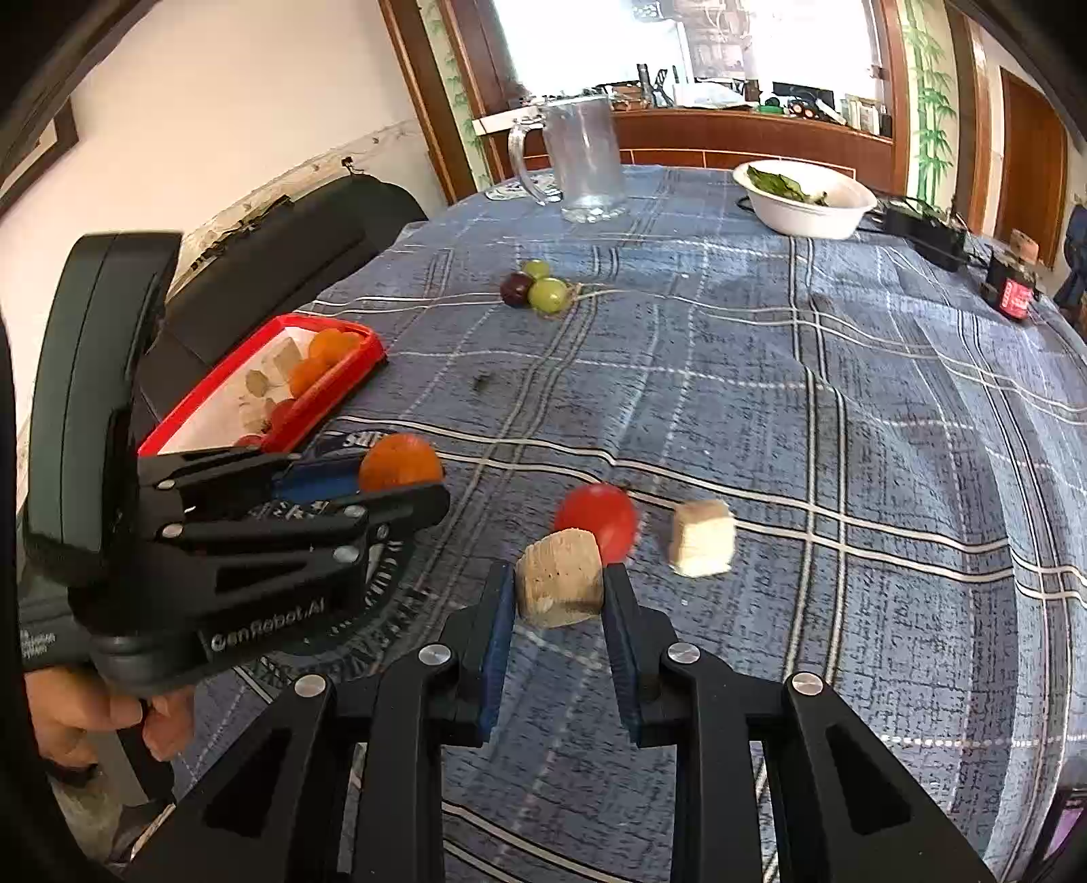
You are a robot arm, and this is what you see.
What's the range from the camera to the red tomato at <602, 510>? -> ~14.5 cm
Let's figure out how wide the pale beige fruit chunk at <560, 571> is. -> ~2.4 cm
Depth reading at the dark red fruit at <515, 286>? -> ~28.8 cm
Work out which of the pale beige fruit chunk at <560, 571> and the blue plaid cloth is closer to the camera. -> The pale beige fruit chunk
